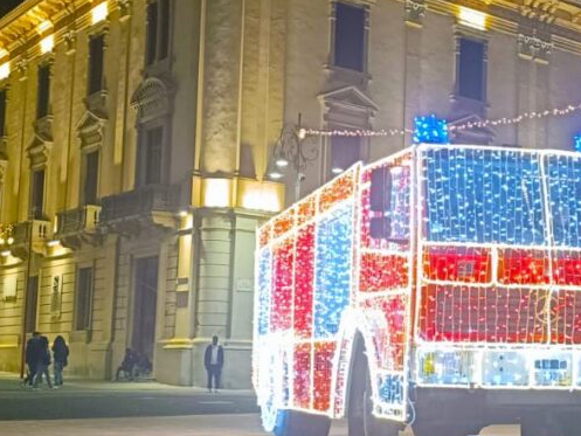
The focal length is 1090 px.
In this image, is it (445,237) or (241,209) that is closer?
(445,237)

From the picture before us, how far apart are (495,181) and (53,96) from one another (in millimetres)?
30801

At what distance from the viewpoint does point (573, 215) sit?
10.1 meters

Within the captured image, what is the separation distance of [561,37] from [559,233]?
29360 mm

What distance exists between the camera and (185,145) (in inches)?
1208

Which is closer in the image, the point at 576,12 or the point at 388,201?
the point at 388,201

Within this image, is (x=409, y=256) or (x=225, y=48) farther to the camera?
(x=225, y=48)

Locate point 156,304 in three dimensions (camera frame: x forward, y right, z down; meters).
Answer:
(32.04, -3.95, 2.54)

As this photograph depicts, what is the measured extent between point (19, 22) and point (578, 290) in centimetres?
3406

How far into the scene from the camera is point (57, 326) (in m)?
36.6

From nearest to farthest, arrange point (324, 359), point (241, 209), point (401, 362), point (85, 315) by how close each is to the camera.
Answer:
1. point (401, 362)
2. point (324, 359)
3. point (241, 209)
4. point (85, 315)

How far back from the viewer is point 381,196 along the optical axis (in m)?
9.78

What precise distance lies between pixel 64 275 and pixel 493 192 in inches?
1114

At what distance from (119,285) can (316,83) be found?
8.55 m

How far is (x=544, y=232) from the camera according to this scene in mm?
9963

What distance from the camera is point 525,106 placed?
3641 cm

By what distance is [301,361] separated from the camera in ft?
40.9

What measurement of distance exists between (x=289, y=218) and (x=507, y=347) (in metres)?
4.58

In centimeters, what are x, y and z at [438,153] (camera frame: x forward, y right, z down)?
(995, 135, -58)

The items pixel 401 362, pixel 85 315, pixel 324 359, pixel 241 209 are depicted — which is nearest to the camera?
pixel 401 362

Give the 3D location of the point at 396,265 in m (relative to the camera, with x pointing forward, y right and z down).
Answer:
(9.85, 0.95, 0.43)

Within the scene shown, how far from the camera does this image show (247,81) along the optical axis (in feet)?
99.0

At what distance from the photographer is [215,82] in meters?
30.0
